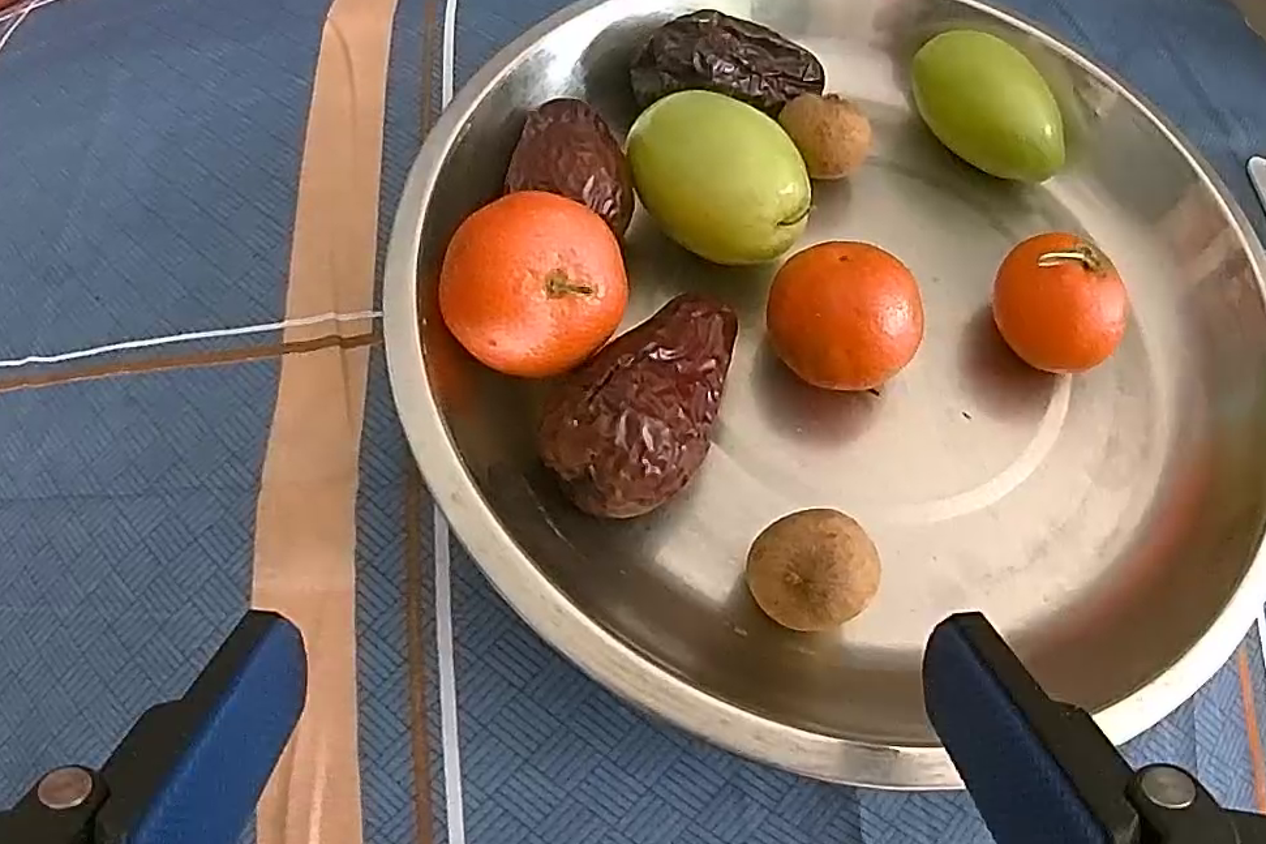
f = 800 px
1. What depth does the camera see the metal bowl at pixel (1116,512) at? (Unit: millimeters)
I'd say 168 millimeters.
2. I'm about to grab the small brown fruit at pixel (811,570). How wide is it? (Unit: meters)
My estimate is 0.025 meters.
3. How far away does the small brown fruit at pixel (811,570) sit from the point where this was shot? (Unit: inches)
Maybe 5.7 inches.
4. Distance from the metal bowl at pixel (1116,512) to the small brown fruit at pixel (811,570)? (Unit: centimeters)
Close to 9.0 centimeters.
